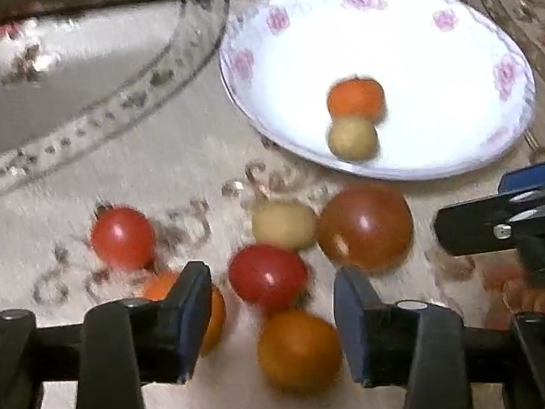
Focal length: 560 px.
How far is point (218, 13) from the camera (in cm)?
38.0
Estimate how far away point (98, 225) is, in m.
0.232
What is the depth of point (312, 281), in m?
0.242
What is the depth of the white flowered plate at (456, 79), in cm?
31.2
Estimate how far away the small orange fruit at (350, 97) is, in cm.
29.0
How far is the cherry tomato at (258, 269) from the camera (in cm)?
22.8
